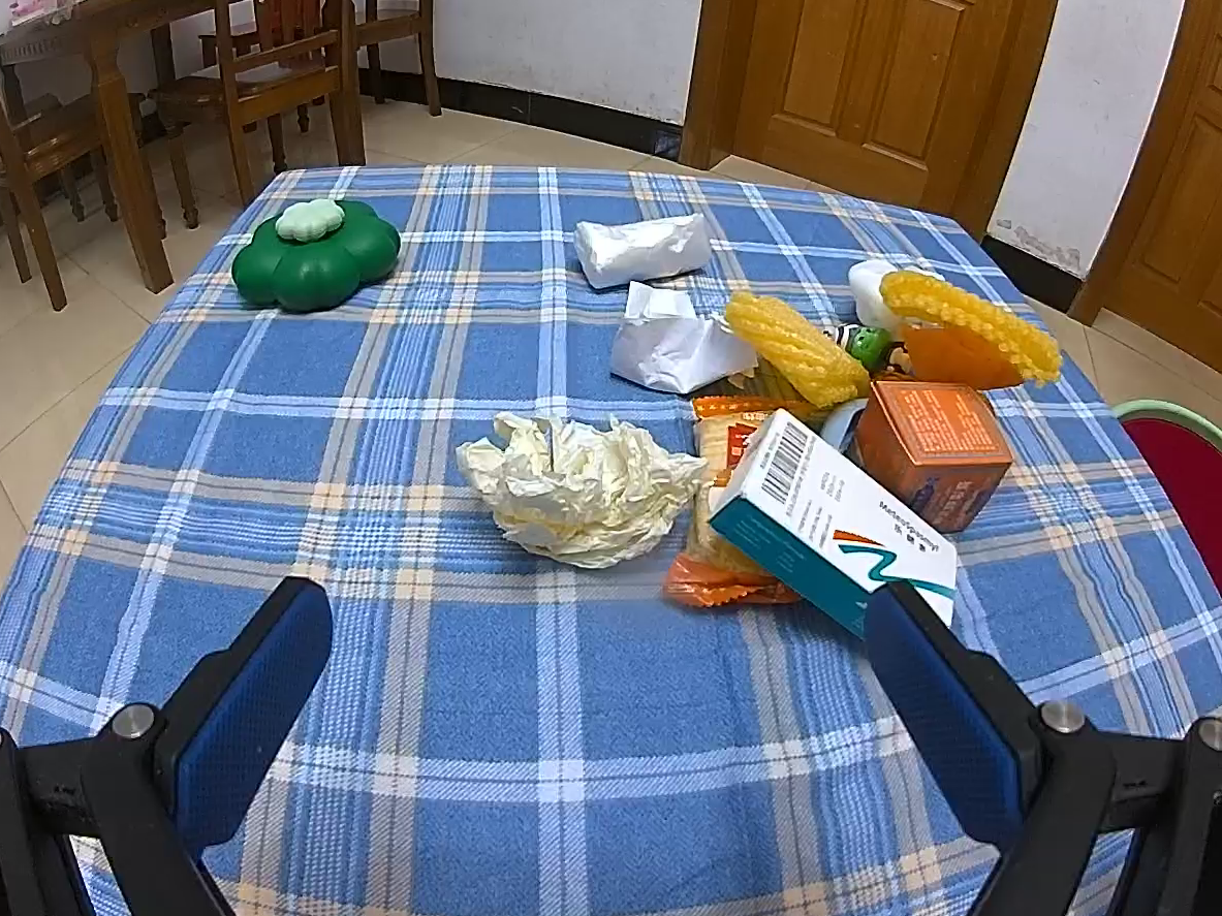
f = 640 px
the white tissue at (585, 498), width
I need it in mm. Approx. 46 millimetres
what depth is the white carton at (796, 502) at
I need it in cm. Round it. Approx. 18 centimetres
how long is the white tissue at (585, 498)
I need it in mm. Approx. 73 millimetres
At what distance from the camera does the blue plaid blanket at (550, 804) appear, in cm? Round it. Approx. 15 centimetres
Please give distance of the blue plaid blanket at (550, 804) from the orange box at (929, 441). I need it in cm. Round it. Approx. 17 centimetres
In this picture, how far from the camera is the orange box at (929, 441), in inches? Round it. Approx. 8 inches
